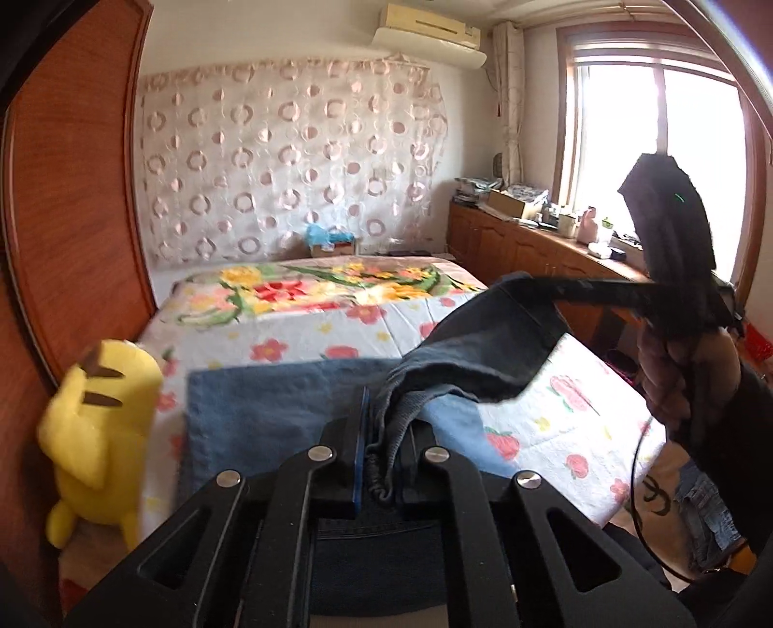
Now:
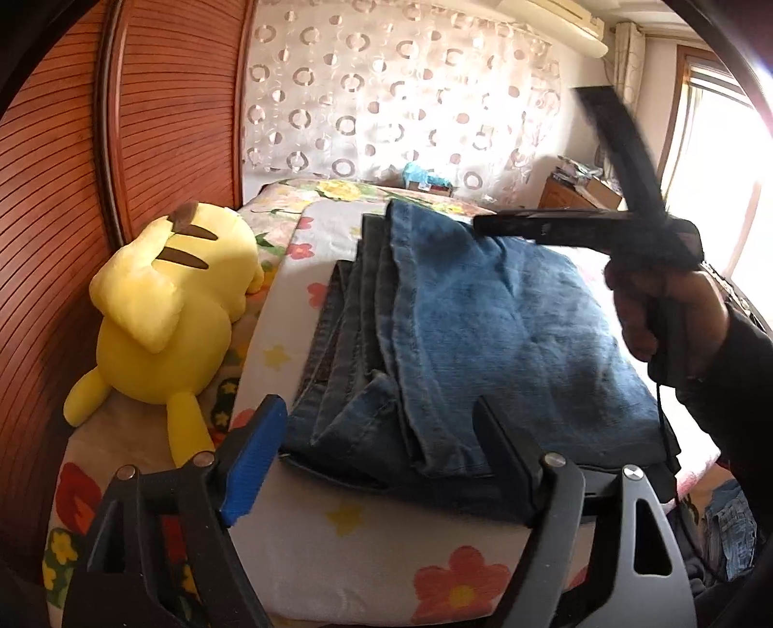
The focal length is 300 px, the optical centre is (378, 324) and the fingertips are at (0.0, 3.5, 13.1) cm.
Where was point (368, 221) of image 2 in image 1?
[190, 382]
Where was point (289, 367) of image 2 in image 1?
[163, 510]
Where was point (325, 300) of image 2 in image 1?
[181, 451]
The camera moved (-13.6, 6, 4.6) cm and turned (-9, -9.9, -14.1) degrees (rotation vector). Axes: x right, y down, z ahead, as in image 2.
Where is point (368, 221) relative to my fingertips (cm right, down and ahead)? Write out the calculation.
Match in image 1: (190, 382)
Lens distortion: too large to triangulate
Depth by eye ≈ 23.2 cm
Right of the camera ≈ -0.8 cm
Down from the camera ≈ -8.3 cm
From the fingertips = (right, down, depth) − fingertips = (-0.8, -8.3, 23.2) − (0.0, 3.5, 13.1) = (-0.8, -11.8, 10.1) cm
Is that point where the fingertips would close? no
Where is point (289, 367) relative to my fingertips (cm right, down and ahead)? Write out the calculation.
Match in image 1: (163, 510)
Lens distortion: too large to triangulate
Depth by eye ≈ 18.6 cm
Right of the camera ≈ -5.8 cm
Down from the camera ≈ 2.8 cm
From the fingertips = (right, down, depth) − fingertips = (-5.8, 2.8, 18.6) − (0.0, 3.5, 13.1) = (-5.8, -0.7, 5.5) cm
Is that point where the fingertips would close? no
